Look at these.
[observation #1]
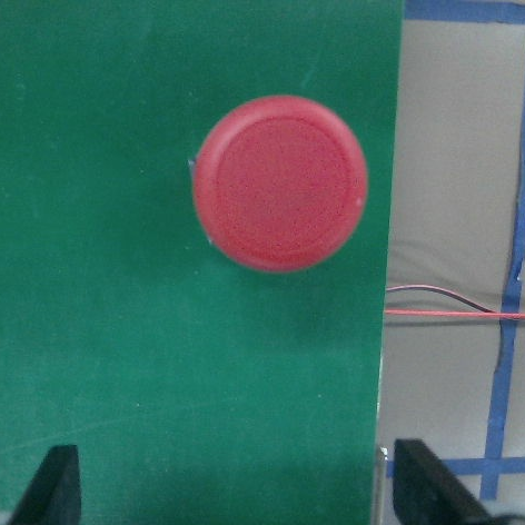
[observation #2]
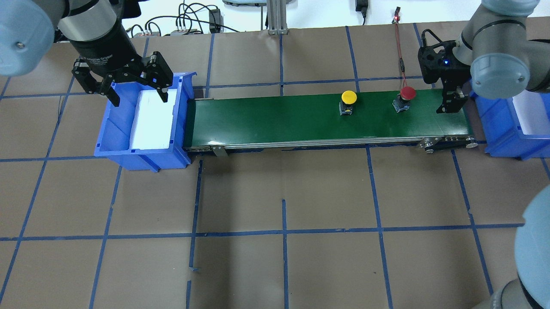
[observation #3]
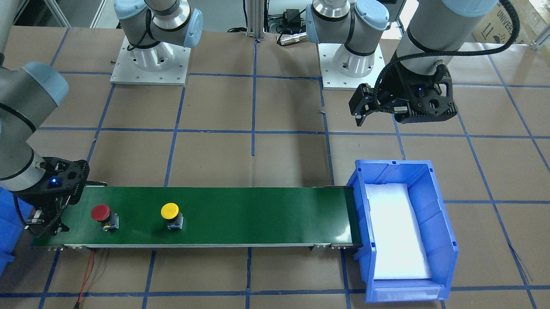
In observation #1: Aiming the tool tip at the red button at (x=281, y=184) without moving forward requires 0.6 in to the right and 3.3 in up.
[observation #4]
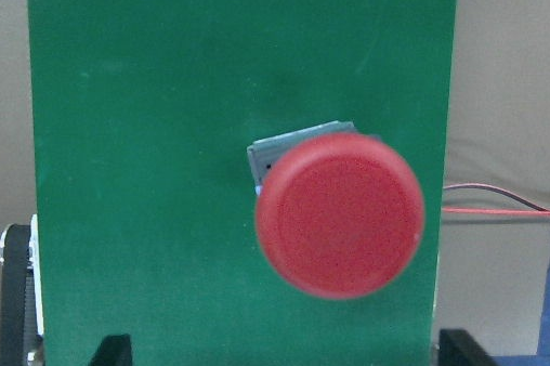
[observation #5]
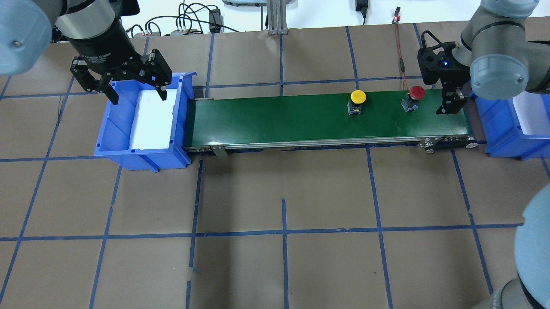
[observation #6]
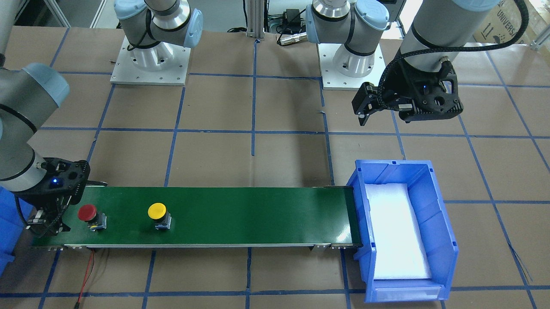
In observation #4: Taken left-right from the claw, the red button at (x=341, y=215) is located 0.6 in to the right.
